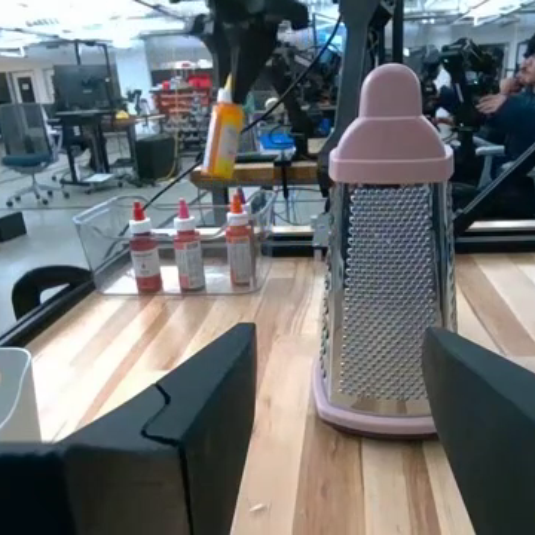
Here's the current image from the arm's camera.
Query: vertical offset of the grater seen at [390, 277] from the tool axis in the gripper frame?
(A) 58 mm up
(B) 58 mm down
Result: (B) 58 mm down
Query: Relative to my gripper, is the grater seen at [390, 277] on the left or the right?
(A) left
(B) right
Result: (B) right
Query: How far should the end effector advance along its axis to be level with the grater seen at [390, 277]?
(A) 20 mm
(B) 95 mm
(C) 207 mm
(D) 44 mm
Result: (C) 207 mm
